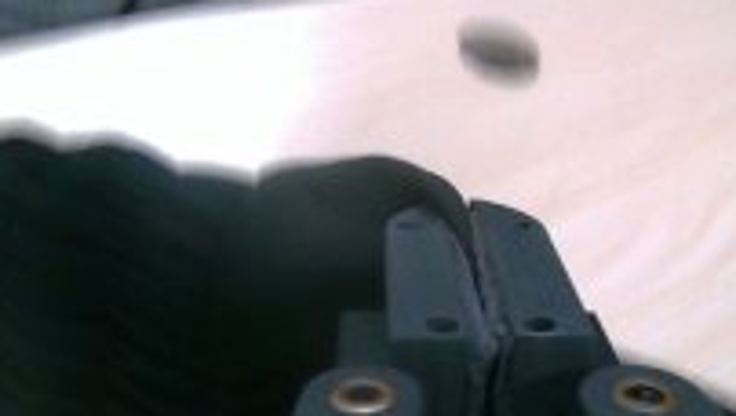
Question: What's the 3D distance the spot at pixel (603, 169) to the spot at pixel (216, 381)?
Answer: Around 31.4 centimetres.

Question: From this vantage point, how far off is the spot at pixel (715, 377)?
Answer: Around 31.9 centimetres.

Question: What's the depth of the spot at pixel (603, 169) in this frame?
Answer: Around 40.2 centimetres.

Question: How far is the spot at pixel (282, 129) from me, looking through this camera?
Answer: Around 38.0 centimetres.

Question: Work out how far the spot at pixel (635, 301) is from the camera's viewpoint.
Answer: Around 34.2 centimetres.

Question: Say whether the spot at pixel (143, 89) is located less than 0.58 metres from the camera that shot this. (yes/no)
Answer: Yes.

